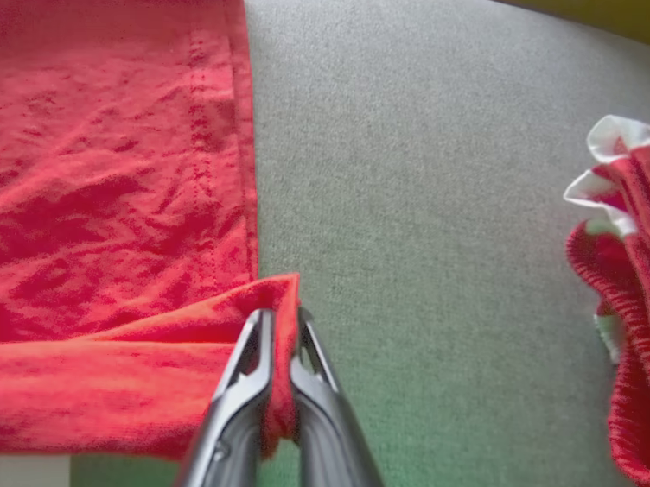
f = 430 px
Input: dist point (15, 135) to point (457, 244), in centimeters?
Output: 18.6 cm.
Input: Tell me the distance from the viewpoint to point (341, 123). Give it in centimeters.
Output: 21.9 cm.
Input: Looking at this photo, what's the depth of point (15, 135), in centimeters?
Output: 15.4 cm.
